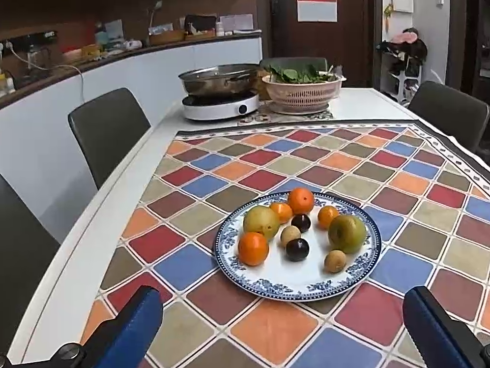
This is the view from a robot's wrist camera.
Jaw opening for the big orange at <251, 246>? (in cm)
3.7 cm
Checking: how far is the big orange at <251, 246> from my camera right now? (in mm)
354 mm
